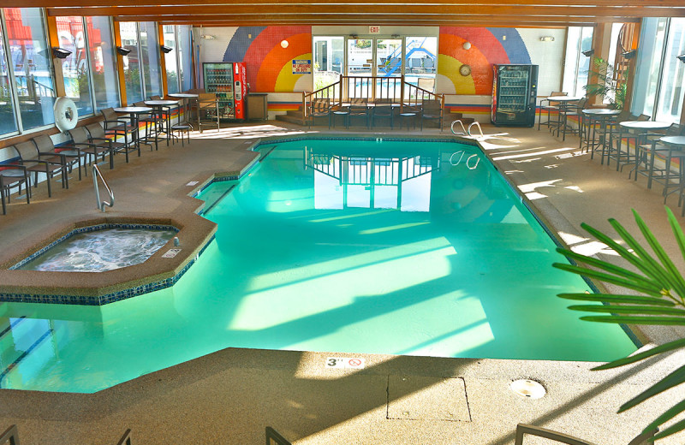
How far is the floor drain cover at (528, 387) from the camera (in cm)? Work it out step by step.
Opposite edges: (509, 384), (546, 392)
True size ≈ 21.9 cm
Size in pixels = √((546 - 509)² + (392 - 384)²) = 38 px
Focal length ≈ 560 px
Distance = focal length · true size / size in pixels = 560 · 21.9 / 38 = 322.7 cm
